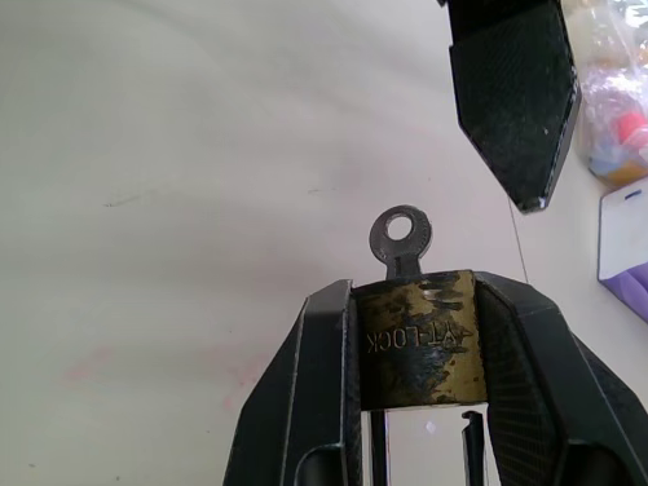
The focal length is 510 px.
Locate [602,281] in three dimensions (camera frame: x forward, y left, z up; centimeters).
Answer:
(36.0, -20.4, -2.8)

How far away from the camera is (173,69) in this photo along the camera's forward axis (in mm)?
238

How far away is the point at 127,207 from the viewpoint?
198mm

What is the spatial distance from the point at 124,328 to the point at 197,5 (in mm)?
170

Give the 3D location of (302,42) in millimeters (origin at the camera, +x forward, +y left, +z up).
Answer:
(293, 12, 113)

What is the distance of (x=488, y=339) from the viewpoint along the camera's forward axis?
8.5cm

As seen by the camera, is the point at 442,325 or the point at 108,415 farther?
the point at 108,415

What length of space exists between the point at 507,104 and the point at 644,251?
11.34 inches

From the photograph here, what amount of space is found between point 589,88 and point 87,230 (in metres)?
0.41

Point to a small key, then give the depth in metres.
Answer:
(399, 244), 0.110 metres

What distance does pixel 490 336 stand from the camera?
0.08 meters

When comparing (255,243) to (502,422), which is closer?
(502,422)

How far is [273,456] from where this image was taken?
0.194ft

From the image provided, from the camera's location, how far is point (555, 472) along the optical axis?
58 mm

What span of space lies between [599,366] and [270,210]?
18.1cm

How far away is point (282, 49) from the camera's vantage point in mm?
282

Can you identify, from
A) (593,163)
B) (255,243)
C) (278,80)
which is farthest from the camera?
(593,163)

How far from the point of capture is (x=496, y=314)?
0.267ft
